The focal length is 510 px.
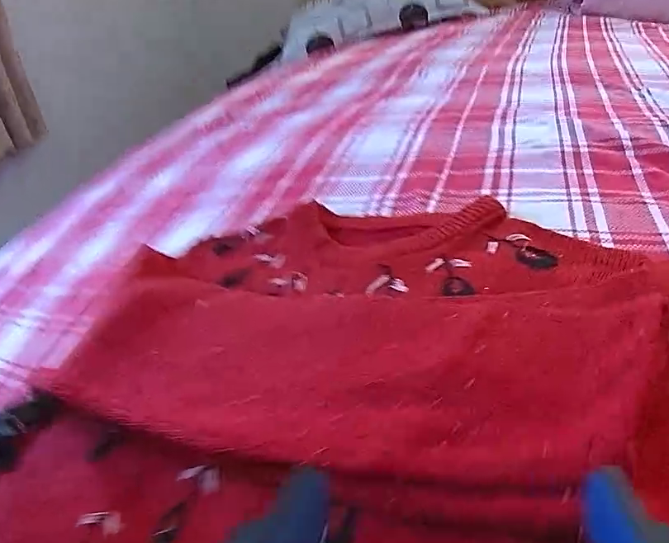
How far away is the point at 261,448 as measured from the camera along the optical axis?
0.195 meters

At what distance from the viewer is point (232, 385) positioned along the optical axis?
0.788 feet

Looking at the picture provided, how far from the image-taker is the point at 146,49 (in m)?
1.862

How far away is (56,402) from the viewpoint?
0.918 feet

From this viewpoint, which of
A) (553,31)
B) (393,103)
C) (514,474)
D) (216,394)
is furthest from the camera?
(553,31)

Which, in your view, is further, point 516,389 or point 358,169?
point 358,169

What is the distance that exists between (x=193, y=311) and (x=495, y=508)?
229 mm

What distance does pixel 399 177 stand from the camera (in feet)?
1.448

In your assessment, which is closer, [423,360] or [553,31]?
[423,360]

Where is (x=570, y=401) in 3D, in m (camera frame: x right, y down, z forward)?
(0.083, 0.046, 0.162)

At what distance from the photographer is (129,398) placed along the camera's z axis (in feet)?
0.835

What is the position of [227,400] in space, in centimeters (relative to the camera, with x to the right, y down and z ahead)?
(-5.2, 5.8, 23.0)

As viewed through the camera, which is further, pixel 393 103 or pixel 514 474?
pixel 393 103

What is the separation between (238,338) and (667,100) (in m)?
0.516

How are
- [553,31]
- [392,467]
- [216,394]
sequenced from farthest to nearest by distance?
[553,31] > [216,394] > [392,467]

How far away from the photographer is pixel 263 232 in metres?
0.401

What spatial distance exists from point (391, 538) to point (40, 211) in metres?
1.723

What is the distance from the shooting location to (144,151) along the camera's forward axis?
0.920m

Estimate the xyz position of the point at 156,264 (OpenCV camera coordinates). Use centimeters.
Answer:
(-14.3, -0.9, 38.9)

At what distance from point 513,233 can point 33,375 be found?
38.7cm

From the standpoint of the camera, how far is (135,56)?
181.5 centimetres

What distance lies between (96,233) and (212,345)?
41.3 cm

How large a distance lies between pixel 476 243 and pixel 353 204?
14.4cm
